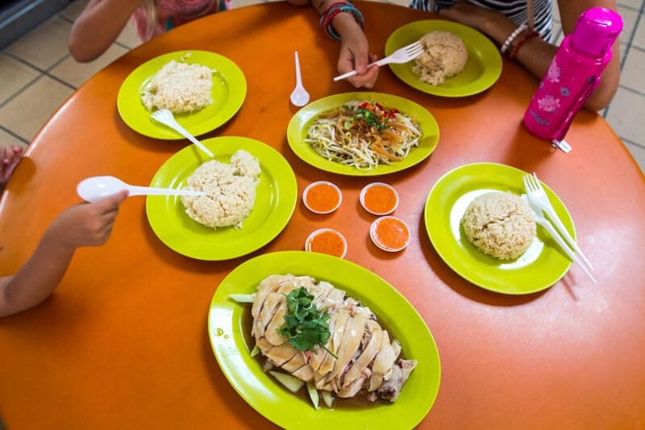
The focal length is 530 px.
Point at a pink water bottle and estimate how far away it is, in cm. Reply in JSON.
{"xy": [572, 75], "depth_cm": 75.7}
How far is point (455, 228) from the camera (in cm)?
76.5
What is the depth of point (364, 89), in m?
0.931
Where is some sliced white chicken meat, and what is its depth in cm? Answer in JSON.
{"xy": [343, 347], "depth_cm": 62.8}
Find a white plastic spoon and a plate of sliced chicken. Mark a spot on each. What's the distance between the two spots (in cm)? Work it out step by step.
White plastic spoon: at (118, 185), depth ≈ 68.6 cm
Plate of sliced chicken: at (322, 343), depth ≈ 62.2 cm
Difference across the image ≈ 32.6 cm
Depth difference = 68.6 − 62.2 = 6.4 cm
Distance = √(difference across the image² + depth difference²) = √(32.6² + 6.4²) = 33.2 cm
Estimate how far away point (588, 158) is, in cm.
84.0
